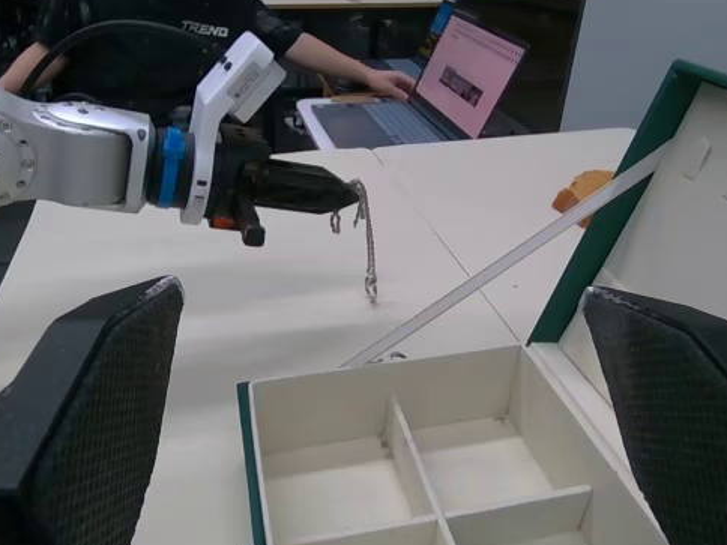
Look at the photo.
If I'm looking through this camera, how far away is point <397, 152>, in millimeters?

739

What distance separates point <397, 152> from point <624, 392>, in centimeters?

66.8

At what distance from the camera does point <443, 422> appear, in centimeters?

35.9

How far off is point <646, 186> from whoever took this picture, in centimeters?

31.3

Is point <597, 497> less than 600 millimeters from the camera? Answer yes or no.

Yes

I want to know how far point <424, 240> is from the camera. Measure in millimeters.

557

